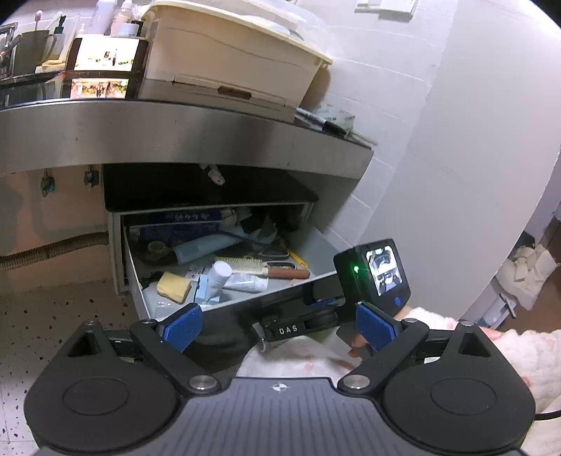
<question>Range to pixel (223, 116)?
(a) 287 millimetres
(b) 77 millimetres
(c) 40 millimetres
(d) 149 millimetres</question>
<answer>a</answer>
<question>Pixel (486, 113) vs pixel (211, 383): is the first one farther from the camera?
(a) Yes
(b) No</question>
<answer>a</answer>
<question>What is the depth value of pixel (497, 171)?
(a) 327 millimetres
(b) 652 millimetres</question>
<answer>a</answer>
